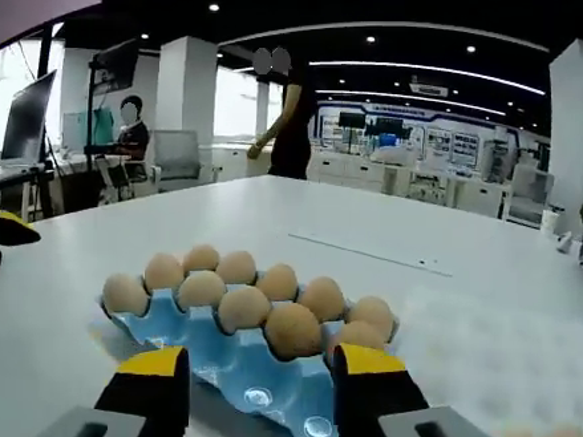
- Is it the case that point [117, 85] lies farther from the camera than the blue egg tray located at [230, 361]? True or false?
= True.
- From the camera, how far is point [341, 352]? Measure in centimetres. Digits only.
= 10.1
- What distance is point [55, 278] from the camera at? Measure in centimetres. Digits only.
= 25.9
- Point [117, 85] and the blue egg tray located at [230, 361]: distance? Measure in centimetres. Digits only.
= 189.7
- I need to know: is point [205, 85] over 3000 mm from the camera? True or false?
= True.
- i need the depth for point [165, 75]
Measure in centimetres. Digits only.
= 396.9
